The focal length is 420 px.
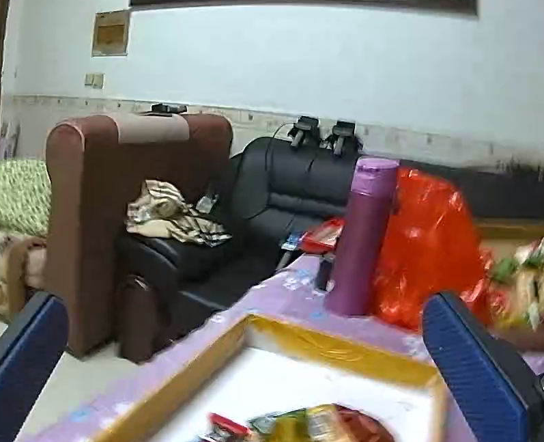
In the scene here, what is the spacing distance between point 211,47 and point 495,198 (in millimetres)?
1578

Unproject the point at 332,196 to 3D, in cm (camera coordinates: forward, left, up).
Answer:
(171.6, -24.9, 9.9)

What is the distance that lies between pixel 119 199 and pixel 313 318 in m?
1.076

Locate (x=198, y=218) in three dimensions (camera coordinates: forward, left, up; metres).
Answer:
(1.622, 0.286, 0.009)

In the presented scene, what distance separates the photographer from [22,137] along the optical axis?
2.743m

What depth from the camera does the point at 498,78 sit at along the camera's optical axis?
1.601 meters

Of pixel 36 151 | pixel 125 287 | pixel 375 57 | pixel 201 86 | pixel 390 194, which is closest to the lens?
pixel 390 194

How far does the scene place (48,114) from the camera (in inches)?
101.96

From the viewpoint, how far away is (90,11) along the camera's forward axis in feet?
7.568

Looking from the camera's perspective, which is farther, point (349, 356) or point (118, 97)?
point (118, 97)

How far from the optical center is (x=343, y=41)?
1.820 meters

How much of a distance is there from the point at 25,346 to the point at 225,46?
2.170 meters

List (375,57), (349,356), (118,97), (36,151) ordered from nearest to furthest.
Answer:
(349,356), (375,57), (118,97), (36,151)

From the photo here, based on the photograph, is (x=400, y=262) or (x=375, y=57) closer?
(x=400, y=262)

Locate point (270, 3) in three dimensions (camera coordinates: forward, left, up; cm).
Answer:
(189.9, -0.4, 107.5)

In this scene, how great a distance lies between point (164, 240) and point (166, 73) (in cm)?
121.1

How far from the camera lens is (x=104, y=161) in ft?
4.294

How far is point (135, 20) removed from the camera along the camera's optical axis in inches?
86.54

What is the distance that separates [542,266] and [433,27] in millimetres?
1442

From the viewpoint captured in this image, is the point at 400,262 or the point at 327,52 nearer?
the point at 400,262

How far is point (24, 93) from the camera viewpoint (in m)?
2.669

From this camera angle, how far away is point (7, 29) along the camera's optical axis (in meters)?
2.549

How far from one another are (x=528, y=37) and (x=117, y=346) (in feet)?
7.291
